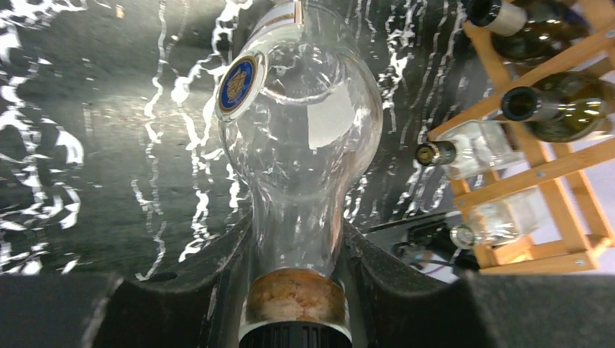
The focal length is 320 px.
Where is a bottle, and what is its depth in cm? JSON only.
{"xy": [562, 108], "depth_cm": 29.2}
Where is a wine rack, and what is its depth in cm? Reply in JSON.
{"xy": [566, 255], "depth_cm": 34.8}
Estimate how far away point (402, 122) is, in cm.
43.1
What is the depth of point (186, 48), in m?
0.239
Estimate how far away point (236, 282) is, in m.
0.086
